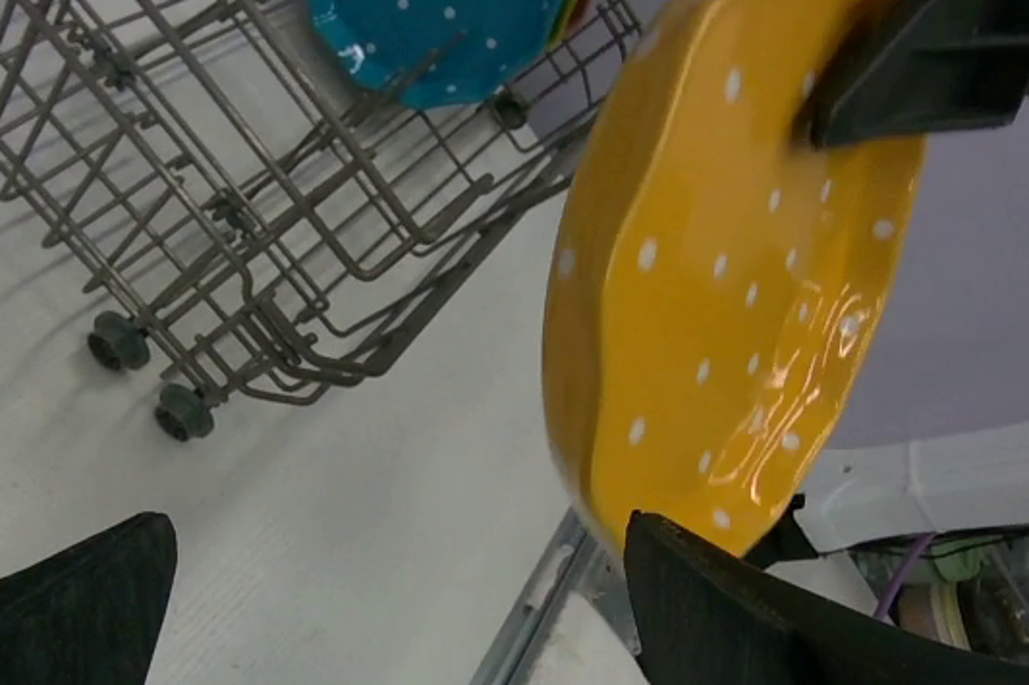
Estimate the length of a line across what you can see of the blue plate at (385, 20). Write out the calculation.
Actual size ≈ 16.3 cm
Opposite edges: (325, 39), (547, 39)
Size in the image = 547 - 325 = 222 px
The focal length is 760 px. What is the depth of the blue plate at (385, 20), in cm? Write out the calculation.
Distance from the camera = focal length × actual size / size in the image = 760 × 16.3 / 222 = 55.8 cm
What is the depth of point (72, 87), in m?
0.422
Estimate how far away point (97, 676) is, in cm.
11.4
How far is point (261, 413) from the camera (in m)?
0.476
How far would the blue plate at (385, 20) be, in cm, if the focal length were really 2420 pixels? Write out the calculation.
Distance from the camera = focal length × actual size / size in the image = 2420 × 16.3 / 222 = 177.7 cm
